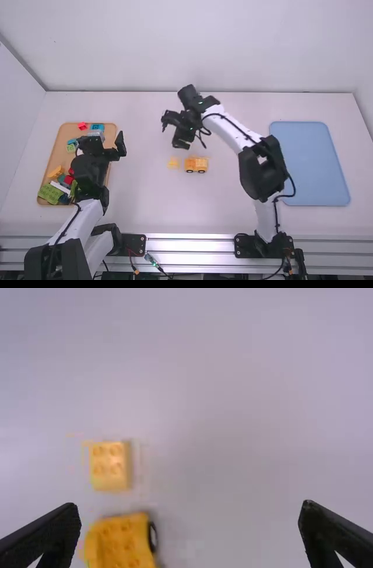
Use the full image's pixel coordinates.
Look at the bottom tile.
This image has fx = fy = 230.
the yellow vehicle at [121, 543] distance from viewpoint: 0.18 m
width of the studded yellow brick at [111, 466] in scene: 0.04 m
